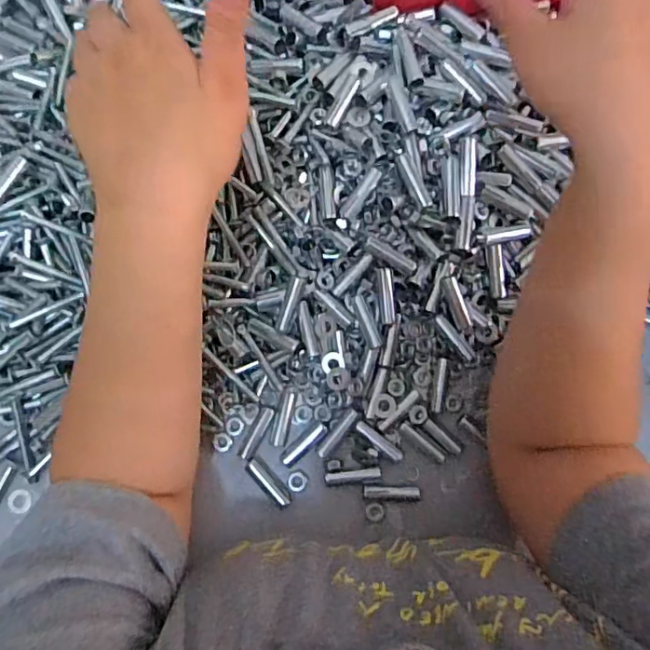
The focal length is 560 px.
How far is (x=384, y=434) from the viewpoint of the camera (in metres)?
0.391

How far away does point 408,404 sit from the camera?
0.397 m

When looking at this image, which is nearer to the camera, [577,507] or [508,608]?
[508,608]

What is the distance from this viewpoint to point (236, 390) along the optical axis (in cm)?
39.6

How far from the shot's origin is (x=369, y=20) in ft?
1.298

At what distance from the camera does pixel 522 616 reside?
26.4 centimetres

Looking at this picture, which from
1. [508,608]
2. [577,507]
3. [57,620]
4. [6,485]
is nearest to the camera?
[57,620]

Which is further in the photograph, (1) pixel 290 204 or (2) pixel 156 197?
(1) pixel 290 204

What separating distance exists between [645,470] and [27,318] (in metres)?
0.399

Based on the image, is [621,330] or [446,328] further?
[446,328]

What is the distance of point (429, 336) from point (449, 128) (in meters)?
0.147

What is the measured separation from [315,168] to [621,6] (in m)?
0.206

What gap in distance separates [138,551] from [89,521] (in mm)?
29

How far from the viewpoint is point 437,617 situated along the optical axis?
274 mm

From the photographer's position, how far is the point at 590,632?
247mm

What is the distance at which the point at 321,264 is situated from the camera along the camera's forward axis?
0.395 m

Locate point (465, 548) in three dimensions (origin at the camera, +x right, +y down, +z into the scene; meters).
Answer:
(0.083, 0.133, 0.331)

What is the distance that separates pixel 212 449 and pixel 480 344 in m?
0.205

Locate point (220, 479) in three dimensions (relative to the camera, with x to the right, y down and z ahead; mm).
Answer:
(-73, 107, 388)

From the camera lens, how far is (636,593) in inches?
9.95

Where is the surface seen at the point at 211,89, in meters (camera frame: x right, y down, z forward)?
(-0.050, -0.105, 0.248)

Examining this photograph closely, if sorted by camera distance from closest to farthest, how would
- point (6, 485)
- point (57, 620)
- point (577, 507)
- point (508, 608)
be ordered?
point (57, 620)
point (508, 608)
point (577, 507)
point (6, 485)

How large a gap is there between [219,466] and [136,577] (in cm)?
12.5
